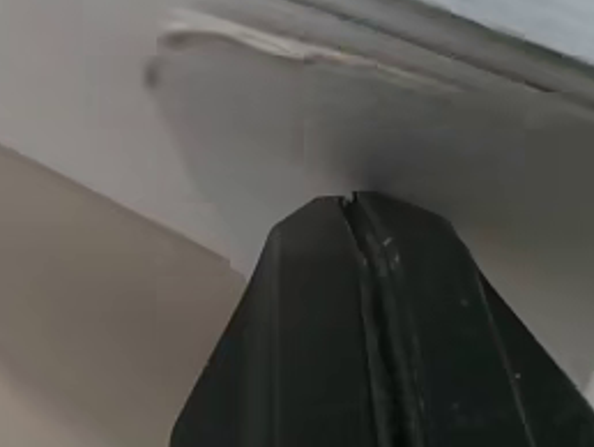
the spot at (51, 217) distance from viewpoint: 7.0 in.
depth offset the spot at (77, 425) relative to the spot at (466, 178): 2.7 in.
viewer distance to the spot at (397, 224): 3.4 in.
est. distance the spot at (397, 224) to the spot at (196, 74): 1.2 in.
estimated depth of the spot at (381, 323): 3.0 in.
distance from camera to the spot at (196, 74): 4.0 in.
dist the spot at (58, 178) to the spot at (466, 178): 4.5 in.
